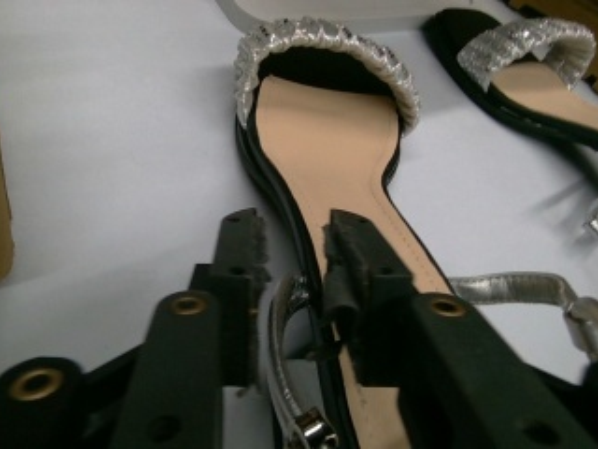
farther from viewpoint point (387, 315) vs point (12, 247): point (12, 247)
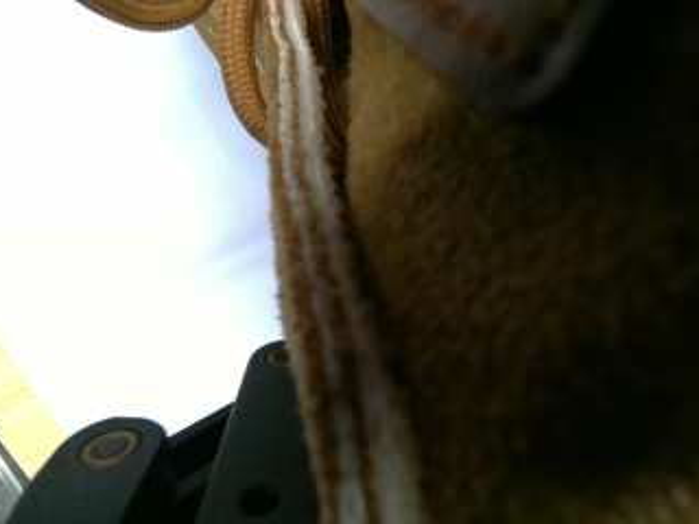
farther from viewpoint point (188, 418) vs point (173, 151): point (188, 418)
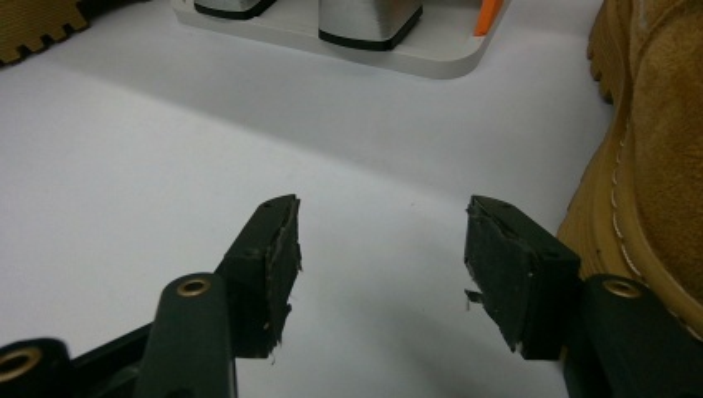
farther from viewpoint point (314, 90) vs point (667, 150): point (314, 90)
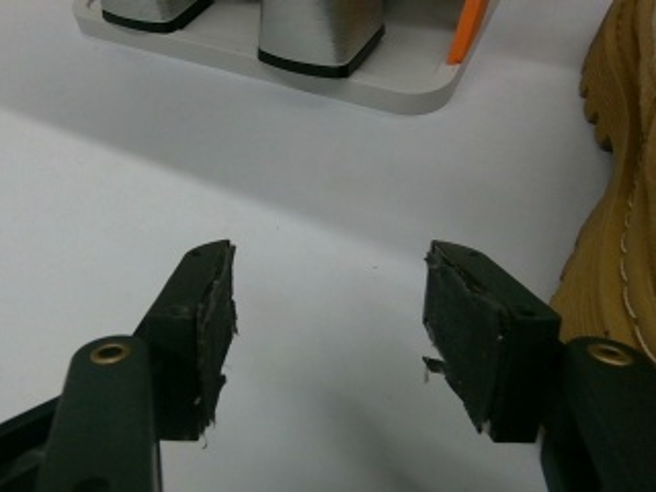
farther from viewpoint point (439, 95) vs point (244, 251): point (439, 95)
